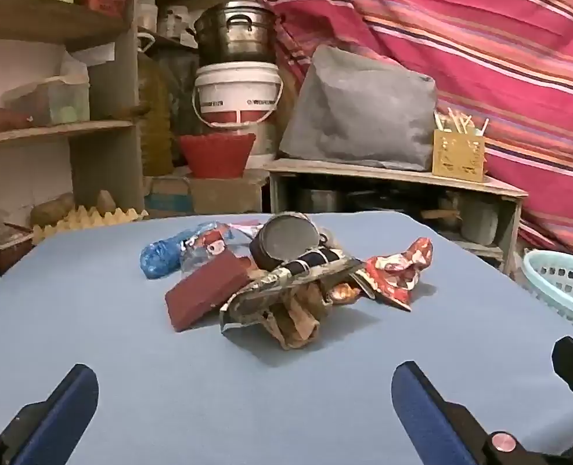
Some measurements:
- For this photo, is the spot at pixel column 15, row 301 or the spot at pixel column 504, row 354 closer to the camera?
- the spot at pixel column 504, row 354
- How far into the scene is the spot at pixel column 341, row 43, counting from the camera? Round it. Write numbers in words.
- one hundred eighteen centimetres
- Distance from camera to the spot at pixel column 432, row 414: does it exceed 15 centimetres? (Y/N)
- N
